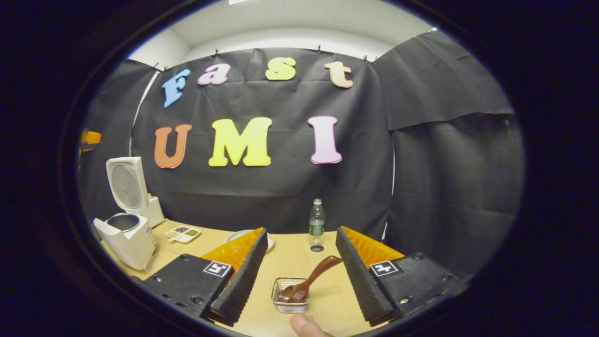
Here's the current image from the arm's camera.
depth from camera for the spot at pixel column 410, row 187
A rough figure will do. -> Around 68 cm.
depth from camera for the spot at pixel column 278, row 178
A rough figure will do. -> Around 78 cm.
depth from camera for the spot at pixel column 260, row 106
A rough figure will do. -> Around 79 cm.
